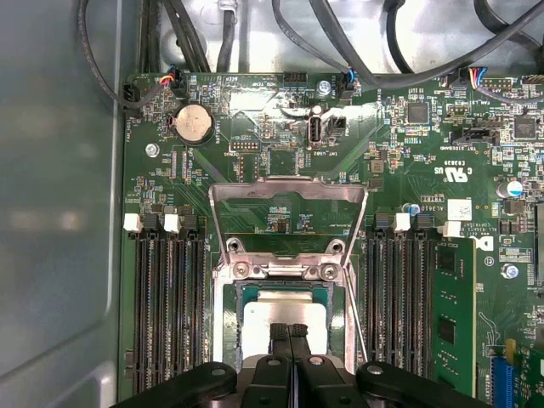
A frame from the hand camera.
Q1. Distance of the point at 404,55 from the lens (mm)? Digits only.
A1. 199

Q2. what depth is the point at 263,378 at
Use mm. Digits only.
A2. 100

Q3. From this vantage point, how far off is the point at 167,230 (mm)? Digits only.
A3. 169

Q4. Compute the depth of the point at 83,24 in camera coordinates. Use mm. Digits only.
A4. 146

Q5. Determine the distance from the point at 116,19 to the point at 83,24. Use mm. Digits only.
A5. 38

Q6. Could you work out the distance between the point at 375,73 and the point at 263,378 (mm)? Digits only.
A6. 164

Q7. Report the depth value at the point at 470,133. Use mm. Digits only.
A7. 174

